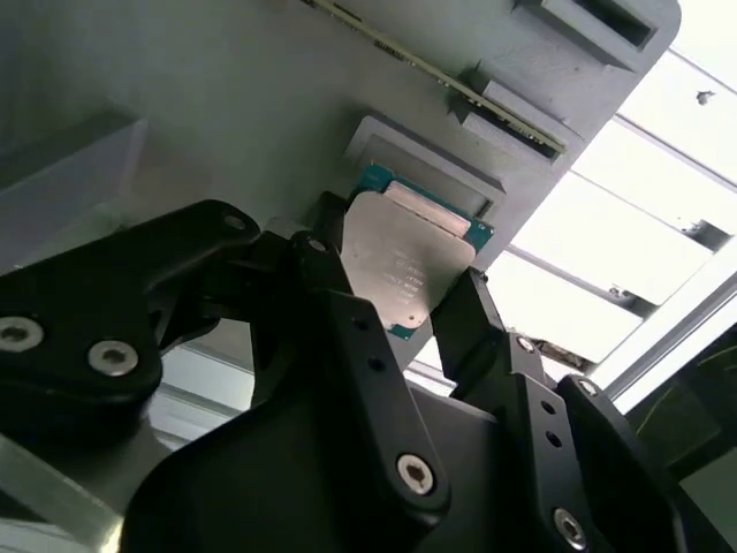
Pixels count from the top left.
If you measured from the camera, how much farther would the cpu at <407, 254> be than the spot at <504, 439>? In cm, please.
about 5.6 centimeters
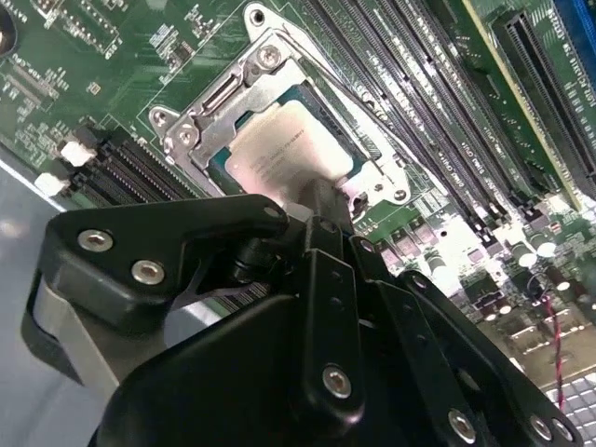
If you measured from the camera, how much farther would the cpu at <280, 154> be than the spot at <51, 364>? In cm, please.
about 7.2 centimeters
